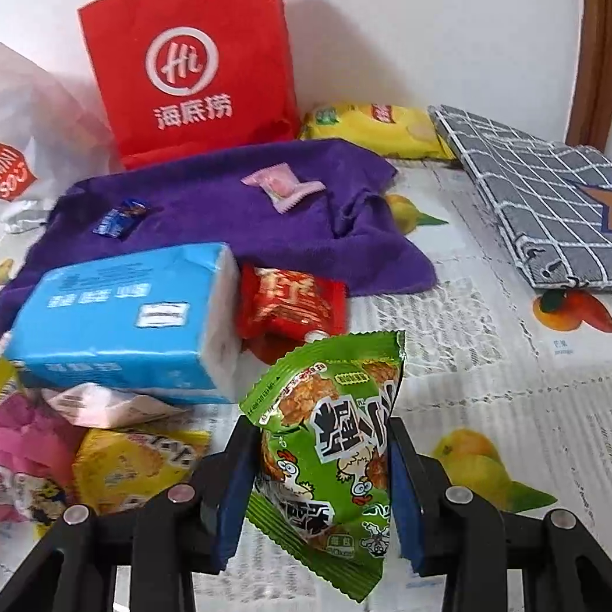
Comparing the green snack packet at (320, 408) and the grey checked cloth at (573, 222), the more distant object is the grey checked cloth.
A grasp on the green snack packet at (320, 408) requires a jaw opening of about 3.6 centimeters.
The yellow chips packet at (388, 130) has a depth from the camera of 37.8 centimeters.
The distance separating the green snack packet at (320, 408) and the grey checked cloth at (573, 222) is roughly 32.3 centimeters.
